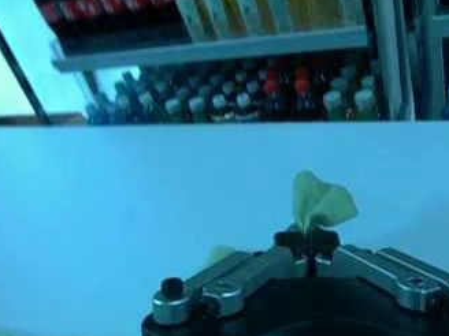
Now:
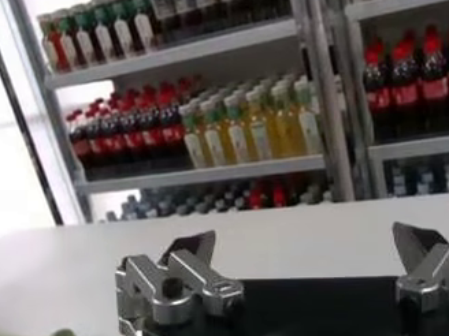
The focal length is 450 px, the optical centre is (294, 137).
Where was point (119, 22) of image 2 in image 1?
out of view
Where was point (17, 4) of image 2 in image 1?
out of view
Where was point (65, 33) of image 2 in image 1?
out of view
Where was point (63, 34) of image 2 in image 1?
out of view
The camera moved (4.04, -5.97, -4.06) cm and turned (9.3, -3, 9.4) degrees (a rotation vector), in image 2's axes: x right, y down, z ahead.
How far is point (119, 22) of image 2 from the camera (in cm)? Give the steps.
In image 1: out of view, so can't triangulate
Depth by eye ≈ 120.8 cm
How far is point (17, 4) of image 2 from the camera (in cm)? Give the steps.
In image 1: out of view, so can't triangulate
Depth by eye ≈ 178.6 cm
